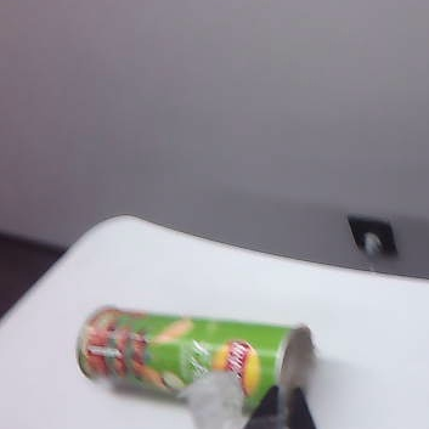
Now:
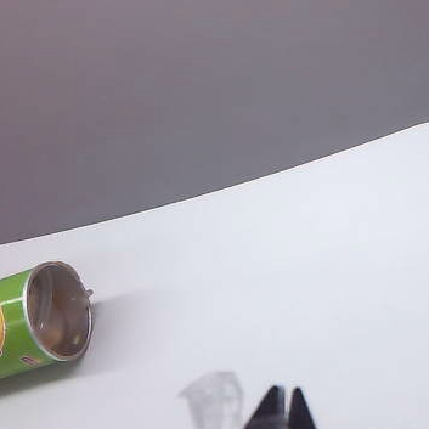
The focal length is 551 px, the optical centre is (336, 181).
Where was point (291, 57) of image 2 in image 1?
out of view
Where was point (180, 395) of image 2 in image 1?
out of view
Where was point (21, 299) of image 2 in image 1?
[275, 355]
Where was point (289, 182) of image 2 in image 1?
out of view
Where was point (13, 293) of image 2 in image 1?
[270, 350]
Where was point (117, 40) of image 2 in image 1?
[370, 73]
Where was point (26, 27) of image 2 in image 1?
[298, 42]
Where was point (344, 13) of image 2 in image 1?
out of view
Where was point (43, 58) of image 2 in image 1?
[302, 69]
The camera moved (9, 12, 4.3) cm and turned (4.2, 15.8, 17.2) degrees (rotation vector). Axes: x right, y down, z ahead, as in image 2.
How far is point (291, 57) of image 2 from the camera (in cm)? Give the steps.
In image 1: out of view, so can't triangulate
Depth by eye ~ 78.6 cm
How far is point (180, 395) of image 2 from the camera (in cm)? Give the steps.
In image 1: out of view, so can't triangulate
Depth by eye ~ 34.8 cm
